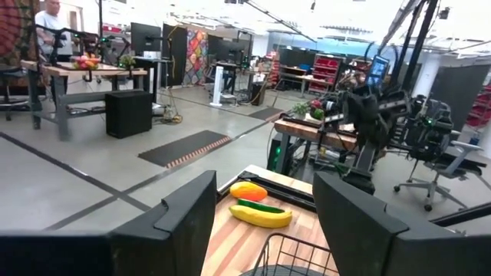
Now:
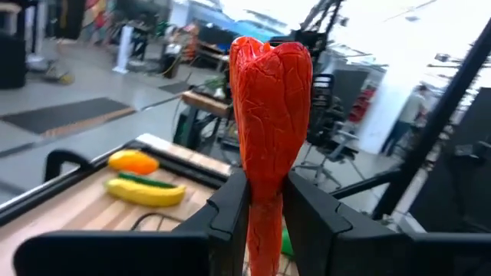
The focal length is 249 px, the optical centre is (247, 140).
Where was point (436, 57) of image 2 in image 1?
out of view
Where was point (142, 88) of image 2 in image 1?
[235, 118]
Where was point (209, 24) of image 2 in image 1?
[288, 47]
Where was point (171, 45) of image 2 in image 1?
[256, 75]
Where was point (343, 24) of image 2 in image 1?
[444, 15]
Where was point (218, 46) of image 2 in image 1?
[300, 67]
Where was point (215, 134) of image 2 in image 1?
[306, 155]
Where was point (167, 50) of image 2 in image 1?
[253, 80]
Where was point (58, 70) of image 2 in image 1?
[171, 112]
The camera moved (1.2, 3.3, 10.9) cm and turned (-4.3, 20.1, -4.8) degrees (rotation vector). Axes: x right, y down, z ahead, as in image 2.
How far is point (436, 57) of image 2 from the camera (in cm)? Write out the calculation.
Same point in image 1: out of view, so can't triangulate
Depth by eye: about 444.8 cm
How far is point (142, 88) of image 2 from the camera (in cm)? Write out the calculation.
Same point in image 1: (235, 118)
Lens distortion: small
Corrected for the turn = (235, 118) rotated by (4.3, -20.1, 4.8) degrees = (144, 91)
Shift in y = 91 - 88 = 3 px, too small to triangulate
Depth by eye: about 446.1 cm
